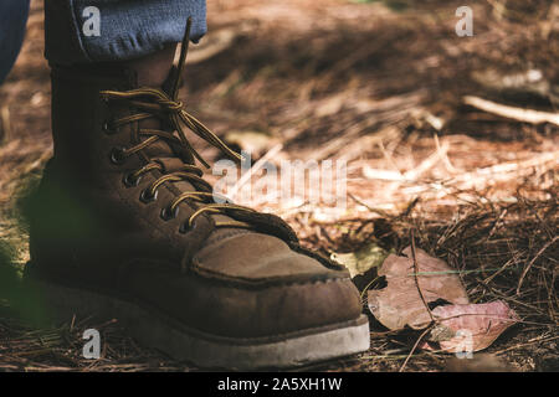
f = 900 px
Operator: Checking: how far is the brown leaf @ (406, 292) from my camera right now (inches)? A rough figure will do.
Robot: Depth: 27 in.
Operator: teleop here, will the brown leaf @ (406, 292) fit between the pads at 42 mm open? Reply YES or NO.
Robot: NO.
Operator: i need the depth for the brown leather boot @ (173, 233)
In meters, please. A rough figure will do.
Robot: The camera is 0.65 m from the brown leather boot @ (173, 233).
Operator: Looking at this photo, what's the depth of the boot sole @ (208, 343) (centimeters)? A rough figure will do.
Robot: I'd say 62 cm.
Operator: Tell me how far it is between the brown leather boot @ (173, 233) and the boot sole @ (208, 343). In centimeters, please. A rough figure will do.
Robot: ~8 cm
